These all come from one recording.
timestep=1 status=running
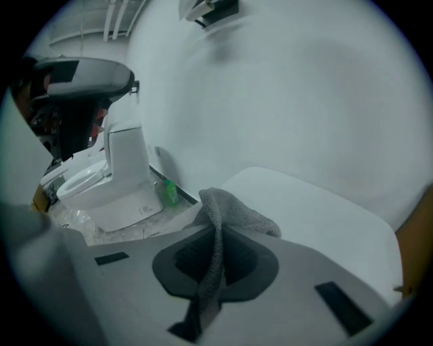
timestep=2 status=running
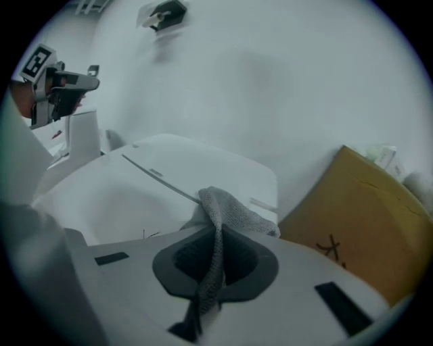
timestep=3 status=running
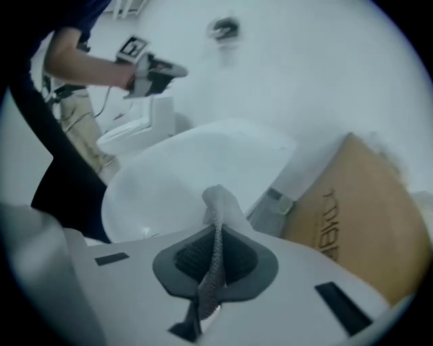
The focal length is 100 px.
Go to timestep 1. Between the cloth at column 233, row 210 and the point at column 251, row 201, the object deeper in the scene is the point at column 251, row 201.
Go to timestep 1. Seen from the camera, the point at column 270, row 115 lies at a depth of 252 millimetres.
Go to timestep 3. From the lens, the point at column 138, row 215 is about 184 millimetres away.
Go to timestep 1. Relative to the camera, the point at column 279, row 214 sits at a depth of 131 millimetres.
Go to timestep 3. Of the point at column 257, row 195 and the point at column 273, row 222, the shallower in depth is the point at column 257, row 195.
